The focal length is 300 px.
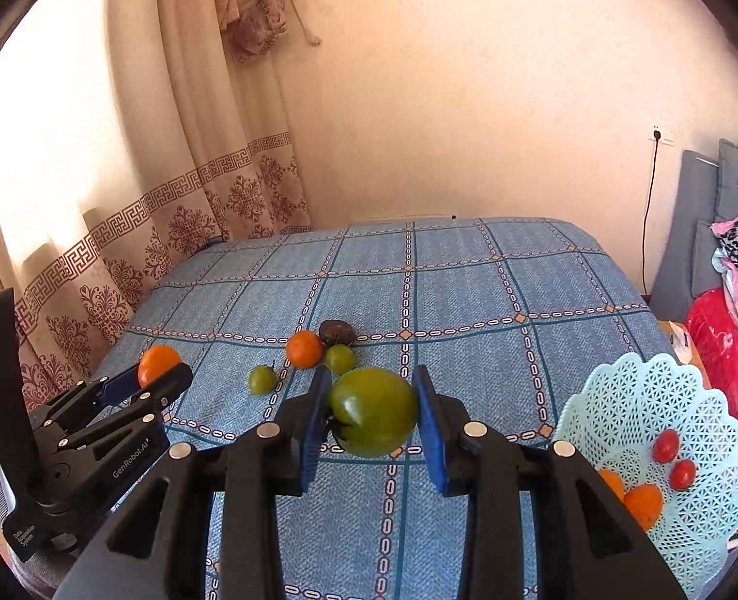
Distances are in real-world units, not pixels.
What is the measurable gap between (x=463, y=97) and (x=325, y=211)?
0.717 metres

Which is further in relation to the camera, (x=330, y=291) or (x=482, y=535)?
(x=330, y=291)

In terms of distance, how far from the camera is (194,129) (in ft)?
1.846

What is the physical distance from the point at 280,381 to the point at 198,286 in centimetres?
29.0

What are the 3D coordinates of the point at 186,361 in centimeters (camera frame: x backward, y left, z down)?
(-33.3, 24.1, 8.1)

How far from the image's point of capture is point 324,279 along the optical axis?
1.390 feet

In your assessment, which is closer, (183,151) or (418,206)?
(183,151)

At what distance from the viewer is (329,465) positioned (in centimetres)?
21.5

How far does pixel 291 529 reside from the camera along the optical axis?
6.78 inches

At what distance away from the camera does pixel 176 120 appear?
48.1 cm

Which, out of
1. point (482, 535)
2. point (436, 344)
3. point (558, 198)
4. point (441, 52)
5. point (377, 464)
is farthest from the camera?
point (558, 198)

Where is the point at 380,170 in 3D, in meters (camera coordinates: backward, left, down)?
(-1.054, -0.045, -0.491)

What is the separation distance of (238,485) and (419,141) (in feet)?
3.648

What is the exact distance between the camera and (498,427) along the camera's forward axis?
0.696ft

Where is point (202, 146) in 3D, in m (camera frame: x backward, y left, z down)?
(-0.606, 0.431, -0.397)

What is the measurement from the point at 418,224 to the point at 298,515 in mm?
485

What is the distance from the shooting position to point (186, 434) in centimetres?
23.8

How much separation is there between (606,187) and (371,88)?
0.997m

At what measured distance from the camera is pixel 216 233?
0.673 metres

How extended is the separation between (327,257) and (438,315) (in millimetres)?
223

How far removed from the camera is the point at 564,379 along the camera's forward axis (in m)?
0.224

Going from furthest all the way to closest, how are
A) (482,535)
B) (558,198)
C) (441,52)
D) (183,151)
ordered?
(558,198) > (441,52) > (183,151) > (482,535)

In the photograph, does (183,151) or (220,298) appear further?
(183,151)
